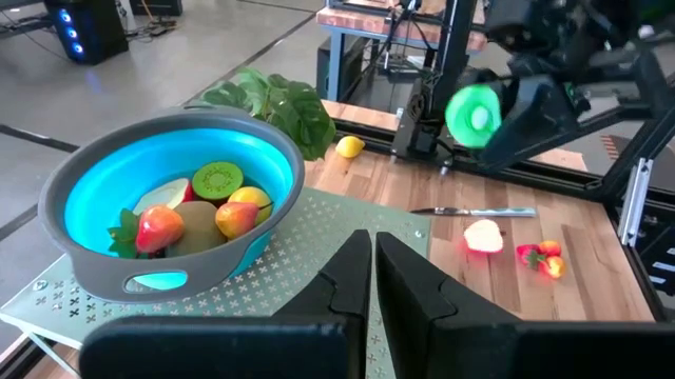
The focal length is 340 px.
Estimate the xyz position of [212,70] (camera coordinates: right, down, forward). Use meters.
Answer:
(-1.149, -1.108, 3.075)

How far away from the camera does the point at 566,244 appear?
56.8 cm

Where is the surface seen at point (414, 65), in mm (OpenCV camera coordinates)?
(603, -1027, 2762)

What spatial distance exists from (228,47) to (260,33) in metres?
0.542

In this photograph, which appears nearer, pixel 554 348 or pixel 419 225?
pixel 554 348

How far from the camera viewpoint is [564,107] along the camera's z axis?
0.892ft

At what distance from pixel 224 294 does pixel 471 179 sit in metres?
0.553

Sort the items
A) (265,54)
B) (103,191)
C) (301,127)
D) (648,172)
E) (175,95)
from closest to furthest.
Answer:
(103,191), (301,127), (648,172), (175,95), (265,54)

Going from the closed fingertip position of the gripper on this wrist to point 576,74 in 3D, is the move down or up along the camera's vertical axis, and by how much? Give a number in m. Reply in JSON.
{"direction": "up", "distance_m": 0.111}

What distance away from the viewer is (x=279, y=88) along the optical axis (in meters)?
0.453

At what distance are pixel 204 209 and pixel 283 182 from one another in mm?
74

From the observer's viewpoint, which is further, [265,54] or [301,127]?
[265,54]

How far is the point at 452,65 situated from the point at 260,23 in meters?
4.213

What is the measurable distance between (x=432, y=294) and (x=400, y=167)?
0.646m

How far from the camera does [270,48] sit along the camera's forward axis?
11.708 ft

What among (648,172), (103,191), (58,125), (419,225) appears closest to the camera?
(103,191)

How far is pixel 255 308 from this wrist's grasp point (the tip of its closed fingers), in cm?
20.4

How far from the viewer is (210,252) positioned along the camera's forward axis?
0.220 meters

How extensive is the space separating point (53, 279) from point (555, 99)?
44.1 centimetres

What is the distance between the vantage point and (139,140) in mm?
330

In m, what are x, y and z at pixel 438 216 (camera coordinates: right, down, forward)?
(0.174, 0.042, 0.601)

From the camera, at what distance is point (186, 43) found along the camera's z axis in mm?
3535

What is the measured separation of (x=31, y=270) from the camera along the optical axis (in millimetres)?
1408

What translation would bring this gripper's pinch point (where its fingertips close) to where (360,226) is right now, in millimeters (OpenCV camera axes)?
(11, 17, 250)

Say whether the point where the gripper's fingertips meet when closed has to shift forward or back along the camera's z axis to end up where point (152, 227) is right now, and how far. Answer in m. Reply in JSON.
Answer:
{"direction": "forward", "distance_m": 0.134}

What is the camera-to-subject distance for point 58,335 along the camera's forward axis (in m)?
0.255

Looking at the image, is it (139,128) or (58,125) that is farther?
(58,125)
